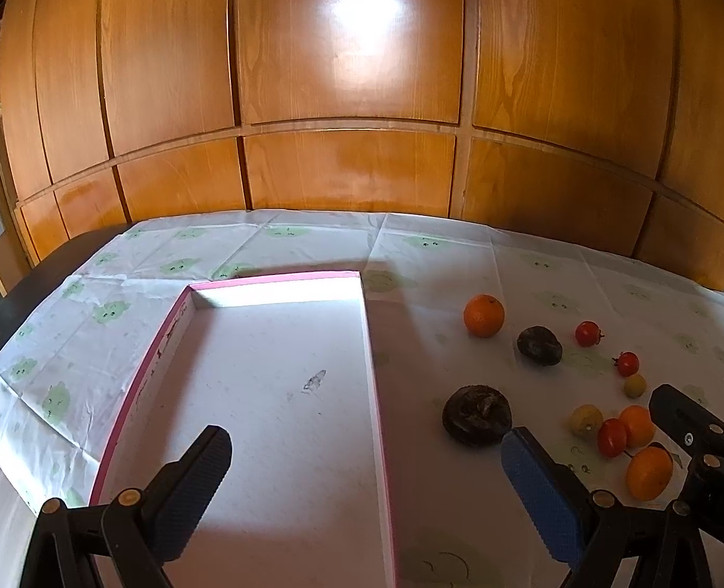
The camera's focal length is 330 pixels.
What's the camera's distance to the wooden panelling at (346, 70) (mm)? -> Around 421 mm
How far off is the surface at (431, 292) from whoever took this picture (mm)? -> Around 345 mm
I want to know how far the shallow pink-rimmed white tray at (283, 417) is from the camera. Use mm. -> Around 213 mm
How much distance separates the camera from the surface at (278, 271) (mm)? -> Around 378 mm
Are the camera and the surface at (441, 451) separated by more than 340 mm? -> No
How far off is the surface at (406, 128) from whoever took this picture (mm)? -> Around 468 mm
What depth does the camera see the surface at (475, 483) at (mm)? -> Around 172 mm
Depth estimate for the surface at (398, 125), please. Use mm. -> Around 467 mm
